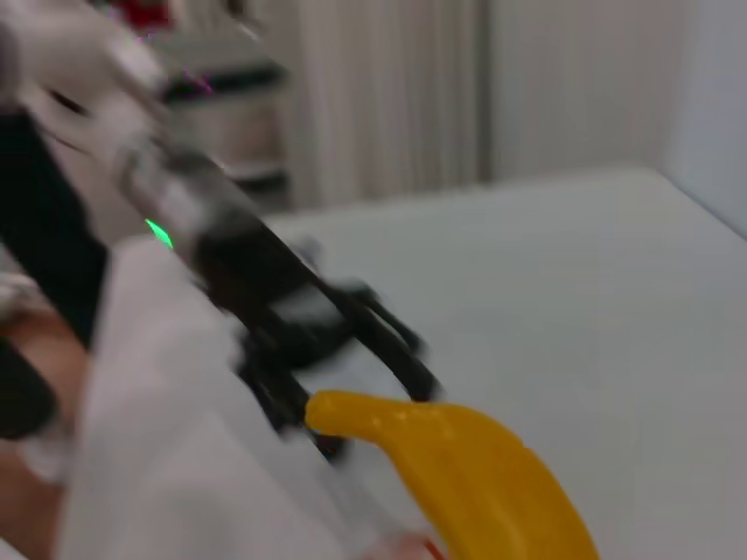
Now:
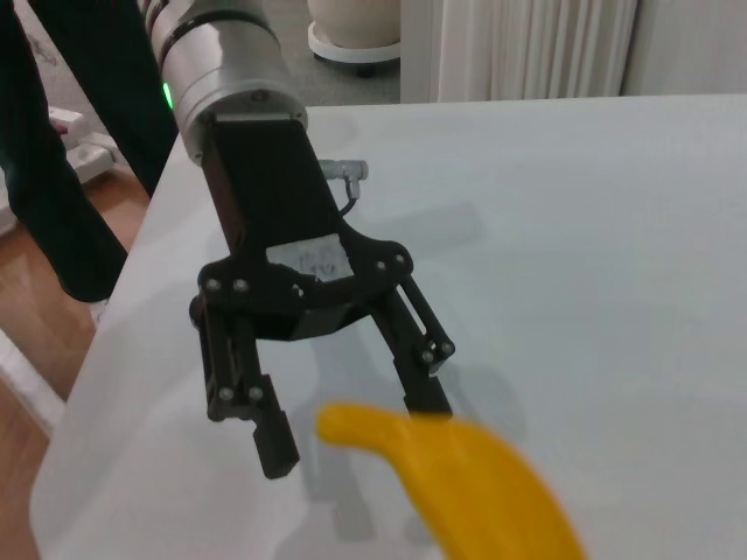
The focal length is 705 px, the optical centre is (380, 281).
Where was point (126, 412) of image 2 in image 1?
[125, 487]
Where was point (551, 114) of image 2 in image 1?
[424, 209]
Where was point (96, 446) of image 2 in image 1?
[107, 516]
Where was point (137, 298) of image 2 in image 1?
[114, 400]
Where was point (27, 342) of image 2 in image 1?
out of view
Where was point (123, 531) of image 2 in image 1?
out of view
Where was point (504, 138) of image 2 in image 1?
[390, 231]
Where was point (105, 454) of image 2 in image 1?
[116, 521]
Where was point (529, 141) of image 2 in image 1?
[410, 232]
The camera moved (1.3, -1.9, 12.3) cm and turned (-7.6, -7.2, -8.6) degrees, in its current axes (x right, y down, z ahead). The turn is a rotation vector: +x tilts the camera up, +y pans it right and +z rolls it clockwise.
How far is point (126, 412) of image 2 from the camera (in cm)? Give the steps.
Match in image 1: (125, 487)
Lens distortion: small
Without the rotation = (125, 487) rotated by (7.6, 7.2, 8.6) degrees = (207, 352)
Parallax in x = 207 - 126 = 81 px
Pixels from centre = 207 - 380 = -173 px
Depth = (focal length * move right - pixels from centre * move ahead) / parallax = (705 * 1.3 - (-173) * 12.3) / 81 = (916.5 - (-2127.9)) / 81 = 3044.4 / 81 = 37.6 cm
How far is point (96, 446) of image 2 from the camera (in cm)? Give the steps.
Match in image 1: (107, 516)
Lens distortion: small
Without the rotation = (107, 516) rotated by (7.6, 7.2, 8.6) degrees = (188, 375)
Parallax in x = 188 - 96 = 92 px
Pixels from centre = 188 - 380 = -192 px
Depth = (focal length * move right - pixels from centre * move ahead) / parallax = (705 * 1.3 - (-192) * 12.3) / 92 = (916.5 - (-2361.6)) / 92 = 3278.1 / 92 = 35.6 cm
